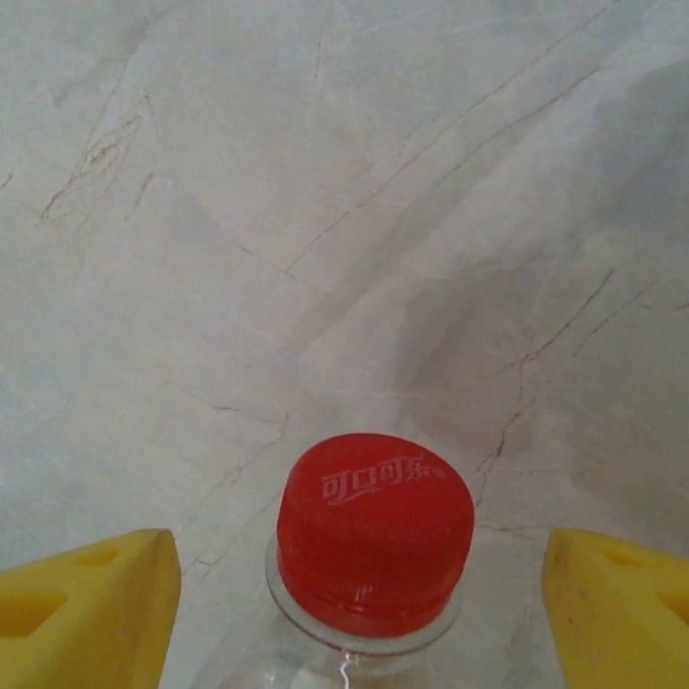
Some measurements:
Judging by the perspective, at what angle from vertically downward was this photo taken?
34 degrees
